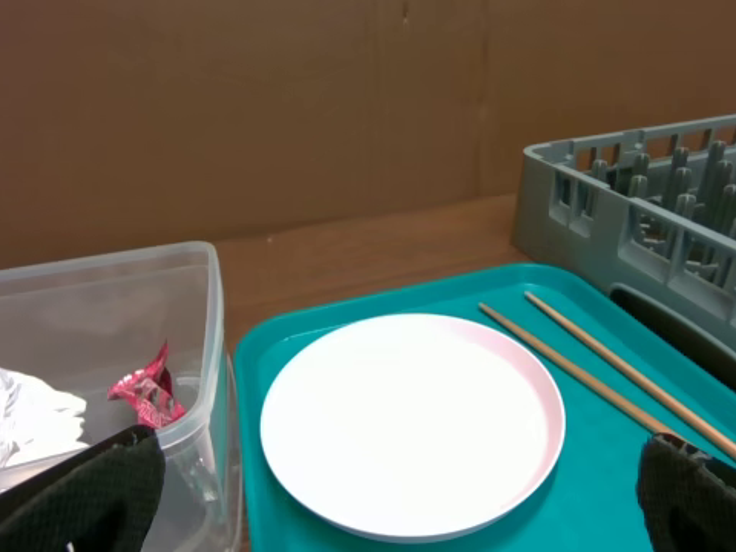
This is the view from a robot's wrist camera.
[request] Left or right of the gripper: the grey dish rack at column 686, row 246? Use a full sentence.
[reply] Relative to the gripper, the grey dish rack at column 686, row 246 is on the right.
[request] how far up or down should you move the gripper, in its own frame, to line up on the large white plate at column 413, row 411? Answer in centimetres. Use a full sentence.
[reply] The gripper's vertical error to the large white plate at column 413, row 411, expressed in its own frame, is 15 cm down.
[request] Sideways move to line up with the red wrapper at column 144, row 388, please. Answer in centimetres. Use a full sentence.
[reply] The lateral move that lines the hand up with the red wrapper at column 144, row 388 is 15 cm to the left.
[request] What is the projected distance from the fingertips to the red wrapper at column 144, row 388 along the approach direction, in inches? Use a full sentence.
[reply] The along-axis distance from the fingertips to the red wrapper at column 144, row 388 works out to 6 in.
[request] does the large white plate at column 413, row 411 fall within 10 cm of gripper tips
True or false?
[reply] false
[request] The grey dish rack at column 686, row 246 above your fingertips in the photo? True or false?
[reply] True.
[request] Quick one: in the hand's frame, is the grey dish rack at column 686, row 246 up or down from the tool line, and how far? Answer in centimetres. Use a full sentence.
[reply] The gripper's vertical error to the grey dish rack at column 686, row 246, expressed in its own frame, is 6 cm down.
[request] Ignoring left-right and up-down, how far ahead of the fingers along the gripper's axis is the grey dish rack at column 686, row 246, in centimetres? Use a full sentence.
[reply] The forward offset of the grey dish rack at column 686, row 246 from the gripper's fingertips along the gripper's axis is 25 cm.
